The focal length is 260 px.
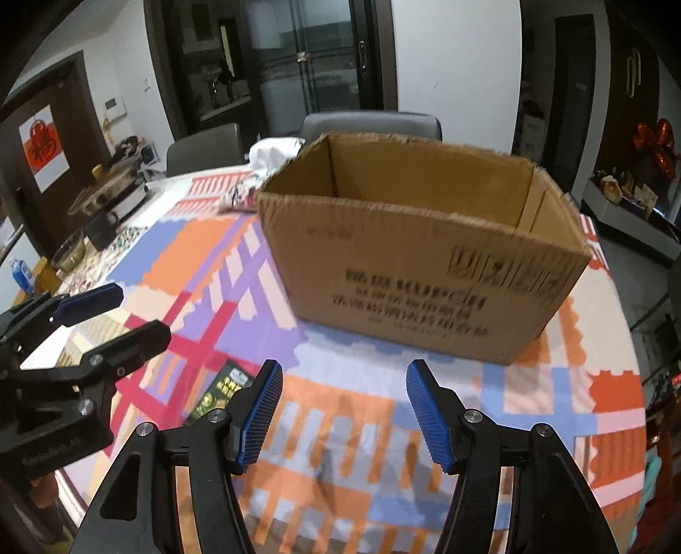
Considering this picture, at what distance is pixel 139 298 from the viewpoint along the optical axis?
334mm

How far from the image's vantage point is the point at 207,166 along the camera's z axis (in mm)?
752

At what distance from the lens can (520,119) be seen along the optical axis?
2.137 m

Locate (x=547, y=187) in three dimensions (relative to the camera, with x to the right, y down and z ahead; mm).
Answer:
(184, -95, 170)

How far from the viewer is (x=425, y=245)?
147 millimetres

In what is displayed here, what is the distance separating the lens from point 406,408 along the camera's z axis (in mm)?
209

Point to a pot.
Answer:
(111, 192)

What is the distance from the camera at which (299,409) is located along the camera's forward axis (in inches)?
8.53

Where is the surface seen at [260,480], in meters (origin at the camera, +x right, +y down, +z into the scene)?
(-0.072, 0.160, 0.174)

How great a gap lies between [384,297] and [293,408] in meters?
0.127

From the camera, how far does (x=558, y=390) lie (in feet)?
0.619

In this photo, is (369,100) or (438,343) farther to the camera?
(369,100)

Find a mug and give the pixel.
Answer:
[100,226]

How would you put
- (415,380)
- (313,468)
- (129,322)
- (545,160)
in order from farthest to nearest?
(545,160)
(129,322)
(313,468)
(415,380)

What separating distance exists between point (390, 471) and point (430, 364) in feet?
0.348

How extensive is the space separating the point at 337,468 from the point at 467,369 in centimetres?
14.8

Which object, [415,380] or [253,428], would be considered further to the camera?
[415,380]

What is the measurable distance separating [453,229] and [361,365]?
6.12 inches

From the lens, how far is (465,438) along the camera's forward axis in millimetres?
69
